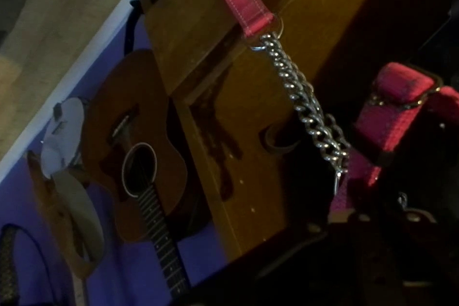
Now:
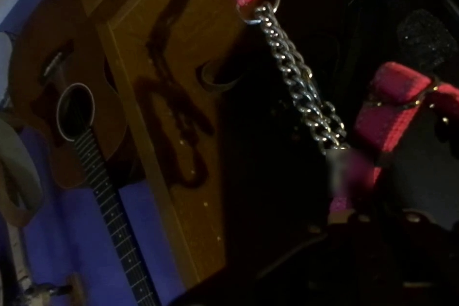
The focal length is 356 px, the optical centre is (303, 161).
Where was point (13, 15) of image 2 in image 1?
[84, 81]
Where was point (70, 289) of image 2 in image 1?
out of view
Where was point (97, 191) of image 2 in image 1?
[158, 245]
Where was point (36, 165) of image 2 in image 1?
[99, 217]
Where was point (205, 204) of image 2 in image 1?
hidden
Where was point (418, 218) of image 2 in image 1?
on the gripper
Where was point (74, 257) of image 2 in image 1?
out of view
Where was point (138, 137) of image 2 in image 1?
[214, 208]
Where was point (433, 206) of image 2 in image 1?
out of view
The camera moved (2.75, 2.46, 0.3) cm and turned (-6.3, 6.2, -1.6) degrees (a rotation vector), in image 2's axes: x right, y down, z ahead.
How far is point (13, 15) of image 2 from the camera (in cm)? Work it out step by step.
In image 1: (84, 81)
Lens distortion: small
With the camera's turn undone = (84, 81) rotated by (6.3, -6.2, 1.6) degrees = (21, 23)
Parallax in x = 21 - 13 = 8 px, too small to triangulate
Depth ≈ 124.9 cm
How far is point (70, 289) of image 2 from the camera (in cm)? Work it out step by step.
In image 1: out of view, so can't triangulate
Depth ≈ 92.4 cm
